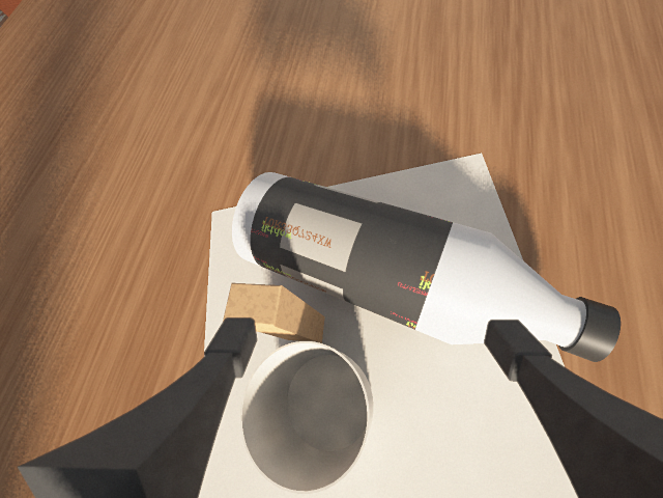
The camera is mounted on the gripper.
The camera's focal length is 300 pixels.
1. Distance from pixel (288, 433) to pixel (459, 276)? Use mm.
Roughly 141 millimeters
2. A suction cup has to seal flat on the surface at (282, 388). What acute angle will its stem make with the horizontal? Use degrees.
Roughly 5 degrees
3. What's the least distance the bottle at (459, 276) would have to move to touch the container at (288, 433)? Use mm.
Roughly 29 millimeters
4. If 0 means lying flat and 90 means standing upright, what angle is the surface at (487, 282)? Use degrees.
Roughly 27 degrees
